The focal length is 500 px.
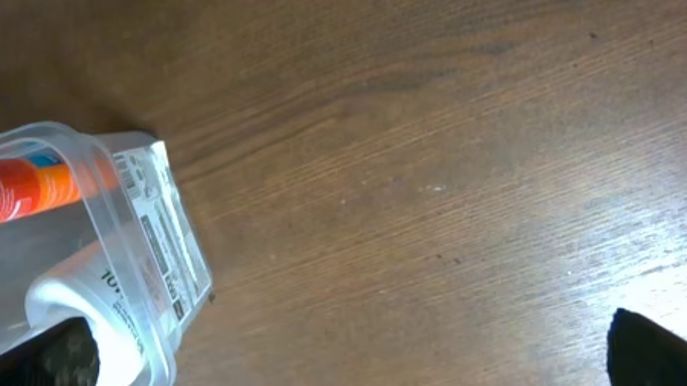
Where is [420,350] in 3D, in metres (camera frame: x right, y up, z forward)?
(0.048, -0.097, 0.313)

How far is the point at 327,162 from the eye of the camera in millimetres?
293

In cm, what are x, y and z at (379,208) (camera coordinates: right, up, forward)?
(2.1, -0.9, 29.6)

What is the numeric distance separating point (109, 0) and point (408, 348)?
277 millimetres

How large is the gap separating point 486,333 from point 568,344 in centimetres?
4.9

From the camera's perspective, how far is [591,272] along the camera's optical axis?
0.296 metres

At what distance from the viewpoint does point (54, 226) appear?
0.312 m

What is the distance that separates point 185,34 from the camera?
0.283 metres

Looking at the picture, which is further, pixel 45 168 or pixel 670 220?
pixel 670 220

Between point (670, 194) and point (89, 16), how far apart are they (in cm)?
35.3

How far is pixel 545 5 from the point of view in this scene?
0.267 metres

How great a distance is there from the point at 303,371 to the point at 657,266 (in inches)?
8.73

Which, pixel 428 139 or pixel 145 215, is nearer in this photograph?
pixel 145 215

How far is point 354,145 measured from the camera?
0.950ft

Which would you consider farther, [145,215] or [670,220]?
[670,220]

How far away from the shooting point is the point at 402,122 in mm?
285

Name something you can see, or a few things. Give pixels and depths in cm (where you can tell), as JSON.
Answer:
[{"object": "white bottle", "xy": [80, 312]}, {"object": "container", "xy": [162, 250], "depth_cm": 25.2}]

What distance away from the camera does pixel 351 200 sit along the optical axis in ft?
0.973
